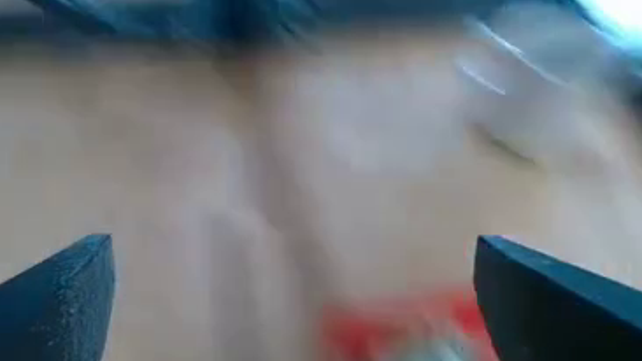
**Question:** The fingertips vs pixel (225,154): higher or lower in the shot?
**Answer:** lower

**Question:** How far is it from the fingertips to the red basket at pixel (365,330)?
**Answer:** ~30 centimeters

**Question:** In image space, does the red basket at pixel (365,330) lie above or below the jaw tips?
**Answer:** below

